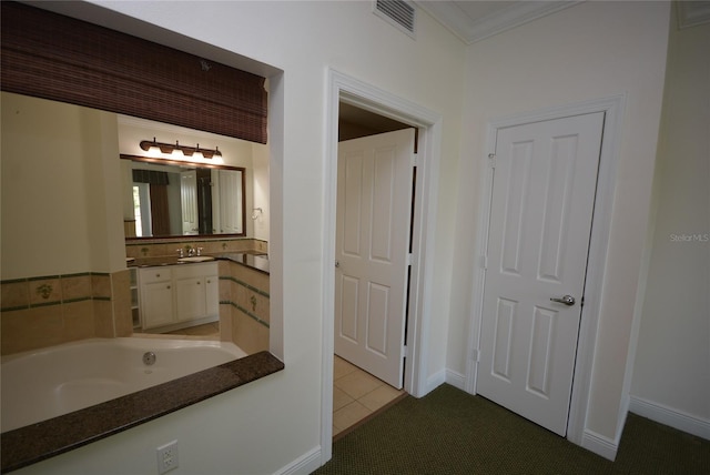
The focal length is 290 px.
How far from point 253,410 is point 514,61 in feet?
8.64

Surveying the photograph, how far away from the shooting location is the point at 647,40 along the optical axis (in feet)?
5.00

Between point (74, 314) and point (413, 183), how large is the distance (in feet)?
8.35

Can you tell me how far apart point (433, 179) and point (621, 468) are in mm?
2051

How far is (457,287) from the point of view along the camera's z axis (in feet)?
7.68

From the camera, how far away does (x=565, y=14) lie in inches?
69.2

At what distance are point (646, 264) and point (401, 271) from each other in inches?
60.6

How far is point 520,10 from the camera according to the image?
1.86m

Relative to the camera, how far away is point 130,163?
3.24 m

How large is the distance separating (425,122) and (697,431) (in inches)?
108

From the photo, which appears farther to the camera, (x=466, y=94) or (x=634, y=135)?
(x=466, y=94)

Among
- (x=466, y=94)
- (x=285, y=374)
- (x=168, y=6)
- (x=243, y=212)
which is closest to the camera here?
(x=168, y=6)

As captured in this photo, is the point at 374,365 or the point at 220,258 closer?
the point at 220,258

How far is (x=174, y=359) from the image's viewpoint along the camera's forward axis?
6.82 feet

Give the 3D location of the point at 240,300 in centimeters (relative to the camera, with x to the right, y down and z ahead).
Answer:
(-75, 41, 189)

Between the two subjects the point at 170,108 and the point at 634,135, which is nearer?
the point at 170,108

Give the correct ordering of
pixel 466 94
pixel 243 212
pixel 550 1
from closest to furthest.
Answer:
pixel 550 1 < pixel 466 94 < pixel 243 212

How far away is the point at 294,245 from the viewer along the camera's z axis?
138 centimetres

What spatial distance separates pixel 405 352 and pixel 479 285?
0.78 m

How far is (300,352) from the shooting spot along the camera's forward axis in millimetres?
1469

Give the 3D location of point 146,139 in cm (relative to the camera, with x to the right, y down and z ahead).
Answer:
(-241, -114, 335)

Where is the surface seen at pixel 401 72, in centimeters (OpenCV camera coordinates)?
(28, -99, 173)

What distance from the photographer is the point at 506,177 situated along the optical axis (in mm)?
2031
